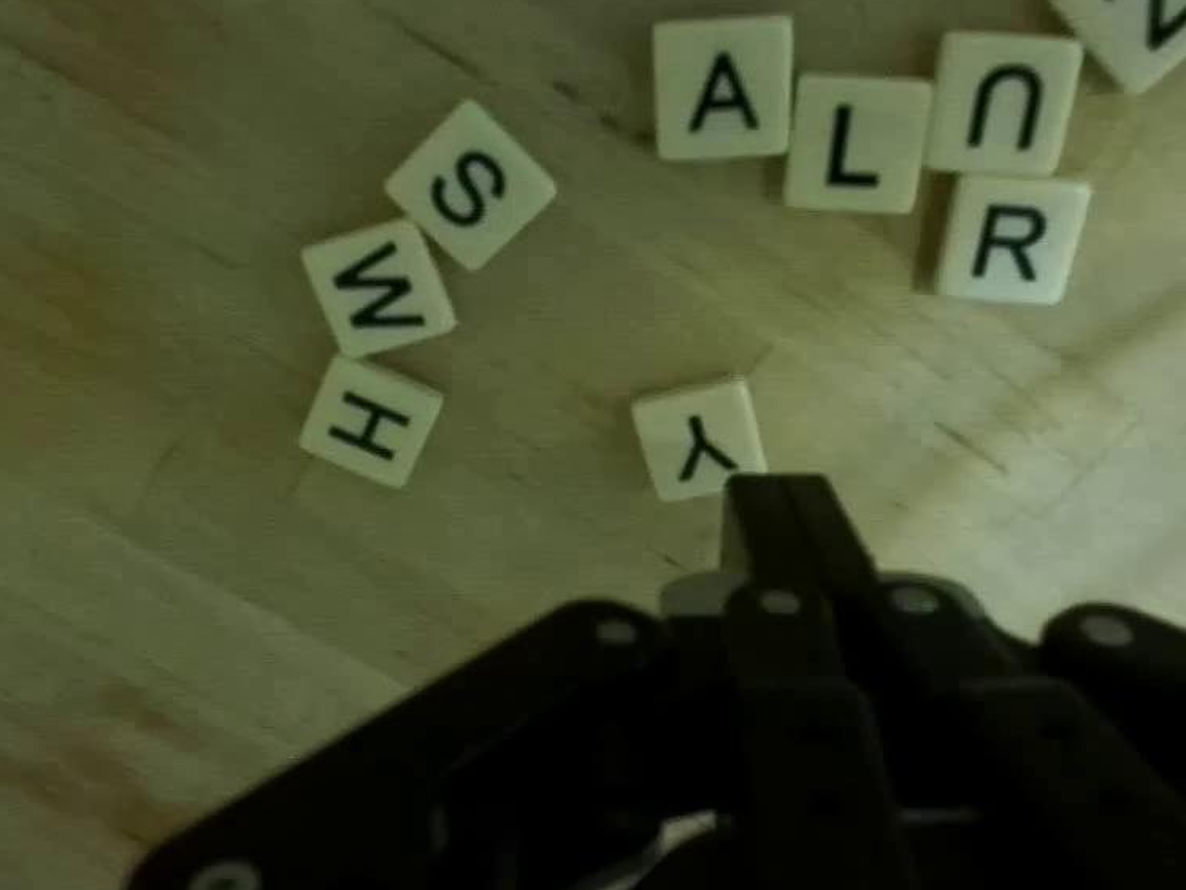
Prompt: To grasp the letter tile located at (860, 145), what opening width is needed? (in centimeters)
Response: 1.9 centimeters

